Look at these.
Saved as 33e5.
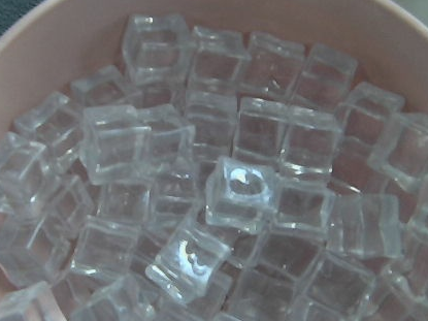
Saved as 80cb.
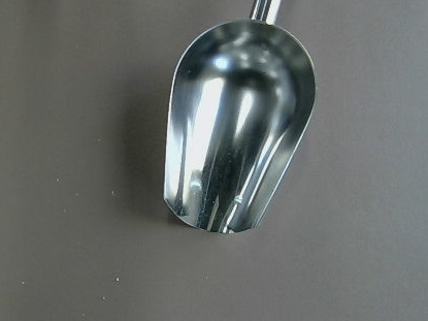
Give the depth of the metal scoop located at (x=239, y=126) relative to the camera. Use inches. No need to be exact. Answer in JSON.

{"value_in": 13}

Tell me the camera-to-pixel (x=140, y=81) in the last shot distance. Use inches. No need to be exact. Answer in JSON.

{"value_in": 15}

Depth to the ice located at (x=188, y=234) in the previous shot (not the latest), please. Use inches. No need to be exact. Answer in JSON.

{"value_in": 8}

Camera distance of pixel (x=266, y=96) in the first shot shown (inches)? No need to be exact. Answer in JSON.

{"value_in": 8}

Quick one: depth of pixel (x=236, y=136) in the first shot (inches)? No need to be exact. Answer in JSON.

{"value_in": 8}

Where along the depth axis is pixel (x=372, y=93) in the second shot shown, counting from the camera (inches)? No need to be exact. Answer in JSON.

{"value_in": 15}

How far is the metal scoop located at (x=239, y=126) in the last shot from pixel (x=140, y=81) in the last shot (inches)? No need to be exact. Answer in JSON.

{"value_in": 3}

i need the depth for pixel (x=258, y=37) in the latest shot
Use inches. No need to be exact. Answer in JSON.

{"value_in": 13}

